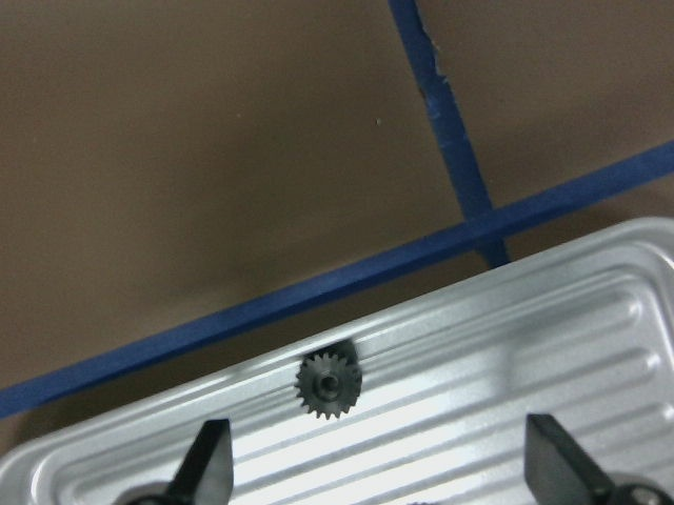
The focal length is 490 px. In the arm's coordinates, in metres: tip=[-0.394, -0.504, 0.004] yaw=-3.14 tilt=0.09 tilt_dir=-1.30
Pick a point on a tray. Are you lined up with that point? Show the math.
Tray: at (591, 258)
Where the gripper would land: (373, 417)
Offset right in the picture ≈ 0.072 m
Offset up in the picture ≈ 0.054 m
Picture right, in the arm's axes = (cos(yaw), sin(yaw)) = (cos(-3.14), sin(-3.14)) = (-1.000, -0.002)
Picture up, in the arm's axes = (-sin(yaw), cos(yaw)) = (0.002, -1.000)
Move = offset right * picture right + offset up * picture up = 0.072 * (-1.000, -0.002) + 0.054 * (0.002, -1.000) = (-0.072, -0.054) m
Goal = tip + move = (-0.394, -0.504) + (-0.072, -0.054) = (-0.466, -0.558) m
Length of the move = sqrt((-0.072)^2 + (-0.054)^2) = 0.090 m
Lined up (within 0.02 m)? 0.090 >= 0.02, so no
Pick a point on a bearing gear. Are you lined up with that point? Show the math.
Bearing gear: at (326, 384)
Where the gripper would land: (373, 417)
Offset right in the picture ≈ -0.015 m
Offset up in the picture ≈ 0.013 m
Picture right, in the arm's axes = (cos(yaw), sin(yaw)) = (cos(-3.14), sin(-3.14)) = (-1.000, -0.002)
Picture up, in the arm's axes = (-sin(yaw), cos(yaw)) = (0.002, -1.000)
Move = offset right * picture right + offset up * picture up = -0.015 * (-1.000, -0.002) + 0.013 * (0.002, -1.000) = (0.015, -0.013) m
Goal = tip + move = (-0.394, -0.504) + (0.015, -0.013) = (-0.379, -0.517) m
Length of the move = sqrt(0.015^2 + (-0.013)^2) = 0.01985 m
Lined up (within 0.02 m)? 0.01985 < 0.02, so yes
